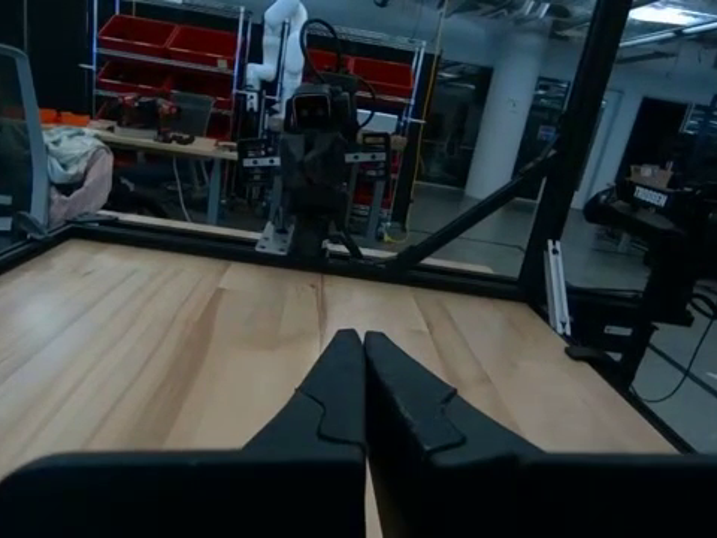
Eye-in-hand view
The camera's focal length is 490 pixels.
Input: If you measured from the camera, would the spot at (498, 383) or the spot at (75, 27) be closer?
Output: The spot at (498, 383), I think.
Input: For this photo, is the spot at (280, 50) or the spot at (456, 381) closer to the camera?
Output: The nearer one is the spot at (456, 381).
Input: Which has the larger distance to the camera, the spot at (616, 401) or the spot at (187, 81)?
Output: The spot at (187, 81) is farther.
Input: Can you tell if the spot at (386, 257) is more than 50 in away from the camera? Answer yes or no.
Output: no
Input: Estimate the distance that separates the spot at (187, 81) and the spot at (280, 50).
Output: Looks like 54.6 in.
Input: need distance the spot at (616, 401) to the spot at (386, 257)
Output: Straight line: 16.7 in.
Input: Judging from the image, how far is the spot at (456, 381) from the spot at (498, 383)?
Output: About 1.9 in apart.
